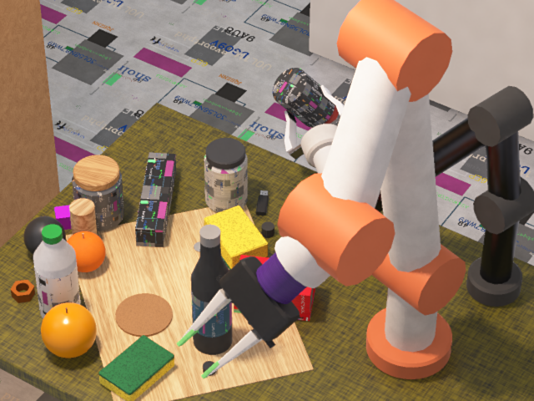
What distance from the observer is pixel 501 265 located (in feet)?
8.621

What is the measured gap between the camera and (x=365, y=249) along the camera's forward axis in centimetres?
206.6

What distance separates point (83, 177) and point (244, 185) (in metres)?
0.263

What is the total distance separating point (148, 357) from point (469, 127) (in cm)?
58.3

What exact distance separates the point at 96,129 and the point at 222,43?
1.406 ft

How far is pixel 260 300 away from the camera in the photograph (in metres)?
2.130

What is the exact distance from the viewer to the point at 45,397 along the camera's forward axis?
3.382 meters

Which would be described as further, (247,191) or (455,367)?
(247,191)

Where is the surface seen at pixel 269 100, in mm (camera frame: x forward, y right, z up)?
(4046, 7, 235)

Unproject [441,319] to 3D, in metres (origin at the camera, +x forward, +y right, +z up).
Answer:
(2.602, 0.265, -0.180)

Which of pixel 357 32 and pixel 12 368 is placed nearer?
pixel 357 32

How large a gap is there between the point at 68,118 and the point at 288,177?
1.228 meters

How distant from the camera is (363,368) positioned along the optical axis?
257.5cm

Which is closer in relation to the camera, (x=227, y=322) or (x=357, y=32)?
(x=357, y=32)

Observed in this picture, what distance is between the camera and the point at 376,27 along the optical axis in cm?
210.5

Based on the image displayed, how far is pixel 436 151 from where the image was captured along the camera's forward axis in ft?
8.348

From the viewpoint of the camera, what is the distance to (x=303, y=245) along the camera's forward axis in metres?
2.079

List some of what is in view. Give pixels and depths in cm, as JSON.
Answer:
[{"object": "jar", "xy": [225, 175], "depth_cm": 274.9}, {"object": "coaster", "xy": [143, 315], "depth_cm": 264.4}]
